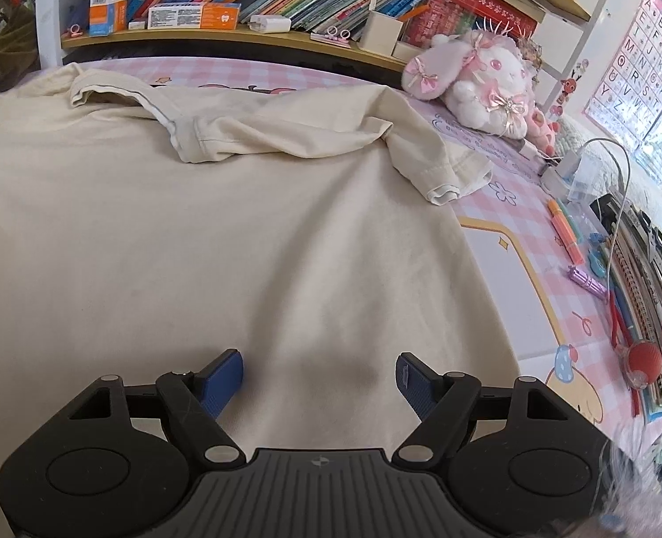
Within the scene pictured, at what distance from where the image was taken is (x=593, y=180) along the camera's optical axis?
0.41 metres

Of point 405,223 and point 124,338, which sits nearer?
point 124,338

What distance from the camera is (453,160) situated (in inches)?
12.41

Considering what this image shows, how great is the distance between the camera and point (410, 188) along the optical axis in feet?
0.94

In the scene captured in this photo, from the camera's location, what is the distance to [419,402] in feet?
0.35

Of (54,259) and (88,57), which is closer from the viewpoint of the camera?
(54,259)

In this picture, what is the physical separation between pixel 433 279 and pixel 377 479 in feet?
0.64

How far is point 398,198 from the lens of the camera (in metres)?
0.28

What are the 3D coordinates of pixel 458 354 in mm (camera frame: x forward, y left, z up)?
(194, -82, -54)

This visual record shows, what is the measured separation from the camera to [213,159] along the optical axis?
24.1cm

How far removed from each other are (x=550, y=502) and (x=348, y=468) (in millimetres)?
39

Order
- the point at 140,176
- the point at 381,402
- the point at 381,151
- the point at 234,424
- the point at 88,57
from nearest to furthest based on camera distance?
the point at 234,424, the point at 381,402, the point at 140,176, the point at 381,151, the point at 88,57

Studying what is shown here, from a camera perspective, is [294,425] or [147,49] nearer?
[294,425]

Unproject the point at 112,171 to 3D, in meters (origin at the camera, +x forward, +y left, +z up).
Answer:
(0.210, 0.171, 0.078)

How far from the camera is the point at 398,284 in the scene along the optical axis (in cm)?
21.7

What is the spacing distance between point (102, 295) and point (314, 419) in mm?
133

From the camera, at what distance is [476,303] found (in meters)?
0.22

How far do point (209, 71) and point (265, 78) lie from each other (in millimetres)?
77

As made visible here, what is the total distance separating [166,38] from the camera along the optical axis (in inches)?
14.58

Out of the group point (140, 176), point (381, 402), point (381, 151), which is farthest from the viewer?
point (381, 151)

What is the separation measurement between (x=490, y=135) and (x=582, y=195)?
0.19 meters

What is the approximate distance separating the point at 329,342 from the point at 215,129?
19.0 cm

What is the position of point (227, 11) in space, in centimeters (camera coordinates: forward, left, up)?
(37.1, 15.2, 39.7)
